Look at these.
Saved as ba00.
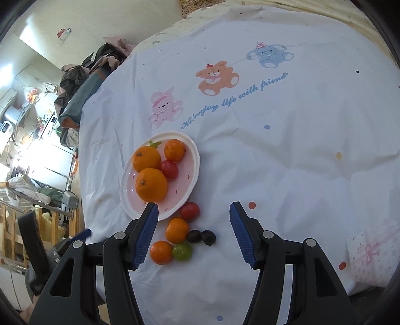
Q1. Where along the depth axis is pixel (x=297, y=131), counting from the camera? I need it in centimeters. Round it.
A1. 20

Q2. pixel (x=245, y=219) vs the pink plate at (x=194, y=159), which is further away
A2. pink plate at (x=194, y=159)

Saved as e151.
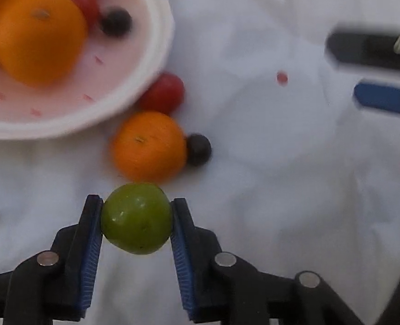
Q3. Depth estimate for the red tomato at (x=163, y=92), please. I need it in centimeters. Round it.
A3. 18

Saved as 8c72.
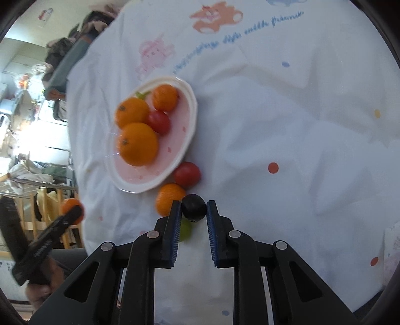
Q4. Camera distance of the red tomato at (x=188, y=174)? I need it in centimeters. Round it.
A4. 18

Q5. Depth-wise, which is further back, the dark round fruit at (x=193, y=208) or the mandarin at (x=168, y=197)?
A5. mandarin

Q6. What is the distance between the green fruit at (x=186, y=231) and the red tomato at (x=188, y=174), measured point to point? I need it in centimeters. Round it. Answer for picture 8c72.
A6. 7

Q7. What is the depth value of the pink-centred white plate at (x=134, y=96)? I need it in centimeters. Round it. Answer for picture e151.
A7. 16

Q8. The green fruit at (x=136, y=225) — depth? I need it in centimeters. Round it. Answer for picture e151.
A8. 11

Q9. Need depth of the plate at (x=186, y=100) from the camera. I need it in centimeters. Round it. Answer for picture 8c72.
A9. 20

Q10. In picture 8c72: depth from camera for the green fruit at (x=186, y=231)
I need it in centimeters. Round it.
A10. 17

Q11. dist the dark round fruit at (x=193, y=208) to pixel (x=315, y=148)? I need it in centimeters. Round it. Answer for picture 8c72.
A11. 13

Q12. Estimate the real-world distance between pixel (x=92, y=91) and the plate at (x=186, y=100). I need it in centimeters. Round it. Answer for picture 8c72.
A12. 40

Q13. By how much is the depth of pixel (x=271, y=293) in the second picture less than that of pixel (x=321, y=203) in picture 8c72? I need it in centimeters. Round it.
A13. 2

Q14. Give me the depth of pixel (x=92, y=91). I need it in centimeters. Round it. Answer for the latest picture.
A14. 39

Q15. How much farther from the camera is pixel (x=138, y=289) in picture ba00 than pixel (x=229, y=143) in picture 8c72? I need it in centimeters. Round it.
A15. 5

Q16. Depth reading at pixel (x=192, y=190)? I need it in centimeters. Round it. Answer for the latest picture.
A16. 18

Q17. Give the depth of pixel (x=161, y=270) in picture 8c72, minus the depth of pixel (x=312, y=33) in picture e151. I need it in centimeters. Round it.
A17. -8

